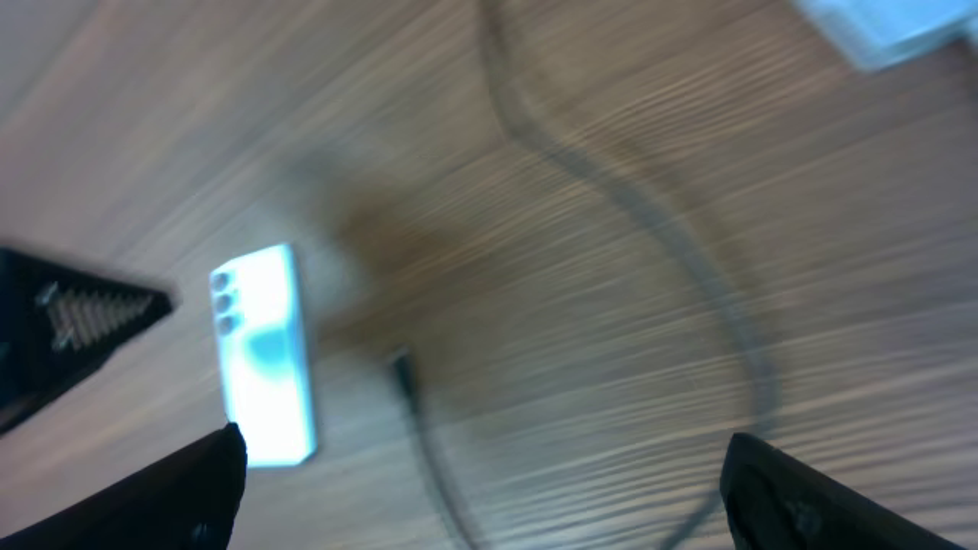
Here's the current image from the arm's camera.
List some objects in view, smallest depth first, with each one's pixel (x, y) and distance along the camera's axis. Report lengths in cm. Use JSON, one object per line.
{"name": "black cable", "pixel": [495, 48], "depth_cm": 27.8}
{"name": "black cable", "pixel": [453, 512], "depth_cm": 28.2}
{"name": "light blue plastic object", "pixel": [255, 300], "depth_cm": 35.6}

